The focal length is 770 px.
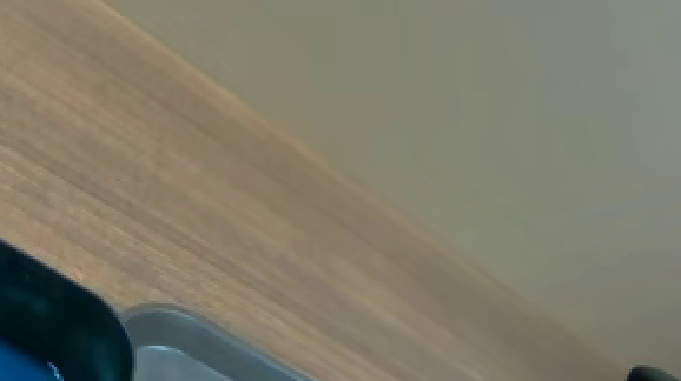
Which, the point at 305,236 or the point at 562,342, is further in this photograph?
the point at 562,342

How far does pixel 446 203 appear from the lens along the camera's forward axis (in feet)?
2.345

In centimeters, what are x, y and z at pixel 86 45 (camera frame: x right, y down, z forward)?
(-17.5, -9.9, 50.2)

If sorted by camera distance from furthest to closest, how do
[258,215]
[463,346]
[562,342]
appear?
1. [562,342]
2. [463,346]
3. [258,215]

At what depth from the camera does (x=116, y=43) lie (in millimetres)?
537

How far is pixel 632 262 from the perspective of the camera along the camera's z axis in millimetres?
771

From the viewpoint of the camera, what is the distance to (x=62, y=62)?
18.31 inches

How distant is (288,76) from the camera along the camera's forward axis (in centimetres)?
62.9

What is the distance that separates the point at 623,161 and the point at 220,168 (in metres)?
0.373

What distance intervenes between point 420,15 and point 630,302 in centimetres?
38.3

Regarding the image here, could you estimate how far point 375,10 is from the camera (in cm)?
60.2

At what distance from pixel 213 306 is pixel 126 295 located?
0.192 ft

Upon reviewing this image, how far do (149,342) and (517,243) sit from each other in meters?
0.473

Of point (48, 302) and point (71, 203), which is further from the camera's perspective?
point (71, 203)

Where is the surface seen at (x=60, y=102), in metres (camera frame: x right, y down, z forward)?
(-0.167, -0.052, 0.436)

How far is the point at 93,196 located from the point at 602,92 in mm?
442

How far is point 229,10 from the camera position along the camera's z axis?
591mm

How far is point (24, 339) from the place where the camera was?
0.286 m

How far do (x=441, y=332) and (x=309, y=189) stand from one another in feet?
0.475

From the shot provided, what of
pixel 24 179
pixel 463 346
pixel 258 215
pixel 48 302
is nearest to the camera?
pixel 48 302

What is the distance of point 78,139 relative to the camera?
422 mm

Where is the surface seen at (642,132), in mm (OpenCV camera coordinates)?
(252, -50, 686)

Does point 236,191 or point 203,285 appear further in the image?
point 236,191
